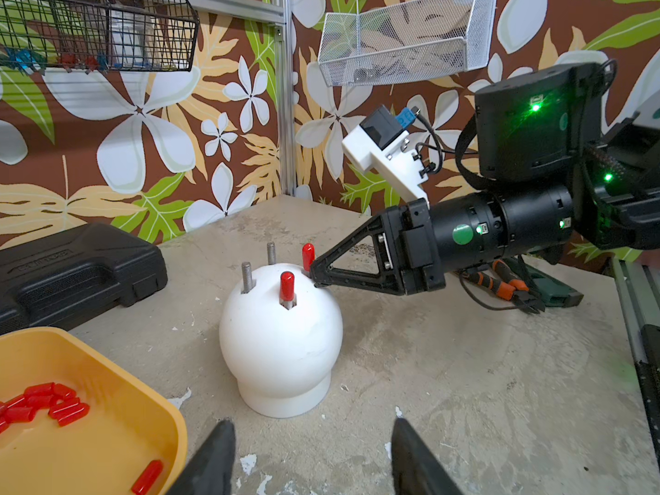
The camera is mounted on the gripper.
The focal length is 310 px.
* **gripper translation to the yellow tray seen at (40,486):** left: 21.1 centimeters, down: 16.3 centimeters and forward: 7.6 centimeters
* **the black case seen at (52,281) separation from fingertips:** 42.6 centimeters
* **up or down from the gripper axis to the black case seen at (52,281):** down
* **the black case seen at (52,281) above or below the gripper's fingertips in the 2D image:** above
